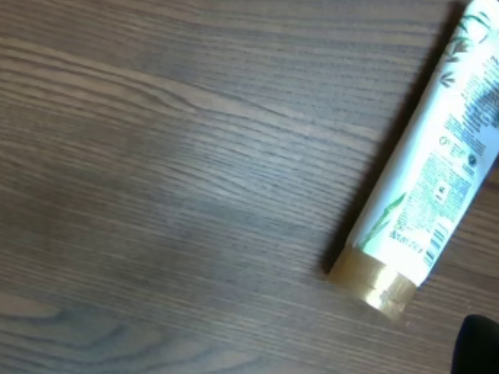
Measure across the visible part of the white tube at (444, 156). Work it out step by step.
Physical size ~ 5.6 cm
Edge pixels: (403, 135), (484, 177)
Apparent size = sqrt((484 - 403)**2 + (177 - 135)**2) = 91 px
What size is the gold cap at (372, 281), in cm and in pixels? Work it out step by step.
Physical size ~ 4.7 cm
Edge pixels: (336, 260), (406, 302)
Apparent size = sqrt((406 - 336)**2 + (302 - 260)**2) = 82 px
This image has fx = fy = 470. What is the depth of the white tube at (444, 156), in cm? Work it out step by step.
Depth = focal length * physical size / apparent size = 470 * 5.6 / 91 = 28.9 cm
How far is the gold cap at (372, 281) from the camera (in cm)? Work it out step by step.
Depth = focal length * physical size / apparent size = 470 * 4.7 / 82 = 26.9 cm
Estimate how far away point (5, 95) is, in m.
0.307
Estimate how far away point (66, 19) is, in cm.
30.9
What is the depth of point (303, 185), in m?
0.314
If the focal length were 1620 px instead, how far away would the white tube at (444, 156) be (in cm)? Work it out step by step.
Depth = focal length * physical size / apparent size = 1620 * 5.6 / 91 = 99.7 cm
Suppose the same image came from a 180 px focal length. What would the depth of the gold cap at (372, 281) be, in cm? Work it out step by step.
Depth = focal length * physical size / apparent size = 180 * 4.7 / 82 = 10.3 cm
